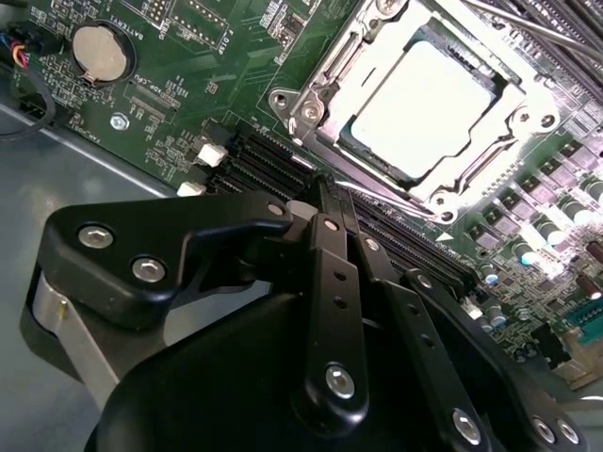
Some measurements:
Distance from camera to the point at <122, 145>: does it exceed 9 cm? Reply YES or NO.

YES

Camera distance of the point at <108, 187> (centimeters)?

16.3

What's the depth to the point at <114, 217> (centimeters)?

8.3

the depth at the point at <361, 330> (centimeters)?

7.8

